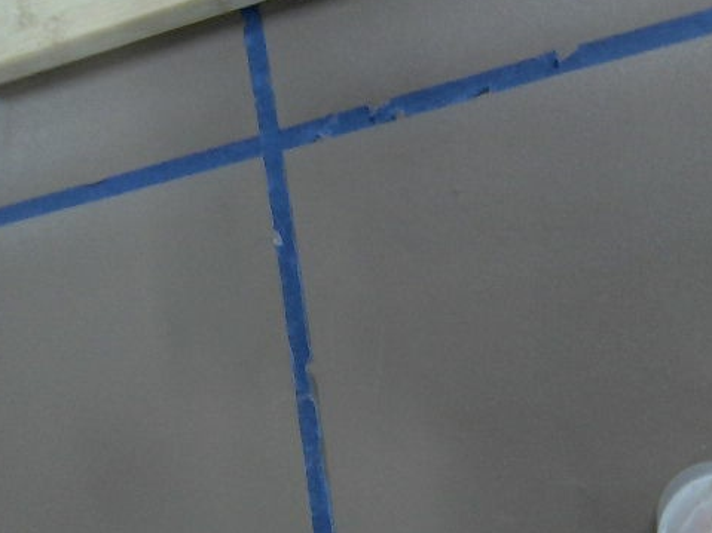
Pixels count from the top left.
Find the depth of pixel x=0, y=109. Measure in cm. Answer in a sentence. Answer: Pixel x=0, y=109 lies at roughly 37.2 cm from the camera.
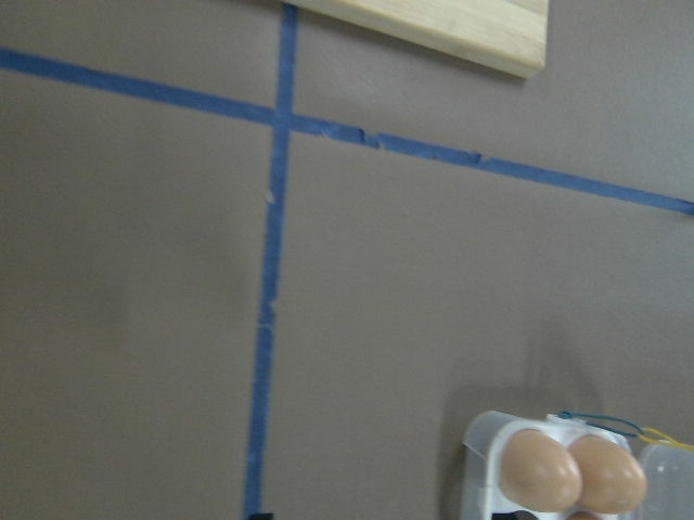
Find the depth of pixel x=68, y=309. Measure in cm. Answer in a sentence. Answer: Pixel x=68, y=309 lies at roughly 25.2 cm from the camera.
